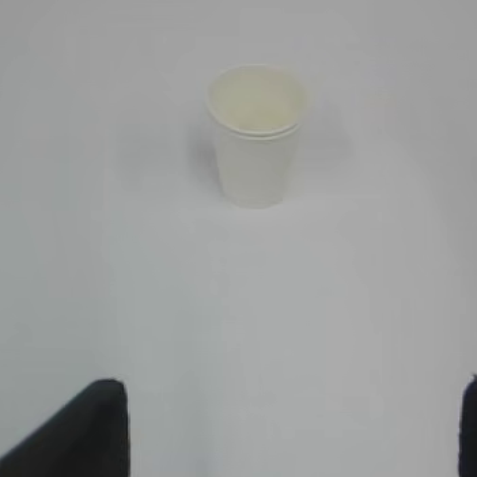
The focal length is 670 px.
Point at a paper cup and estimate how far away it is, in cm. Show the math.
Position in the image: (257, 102)
Opposite edges: (234, 203), (264, 65)
Apparent size = sqrt((264 - 234)^2 + (203 - 65)^2) = 141 px
True size ≈ 10.4 cm
Distance = focal length * true size / apparent size = 670 * 10.4 / 141 = 49.4 cm
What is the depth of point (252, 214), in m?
0.51
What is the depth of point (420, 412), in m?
0.42
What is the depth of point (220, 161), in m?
0.49
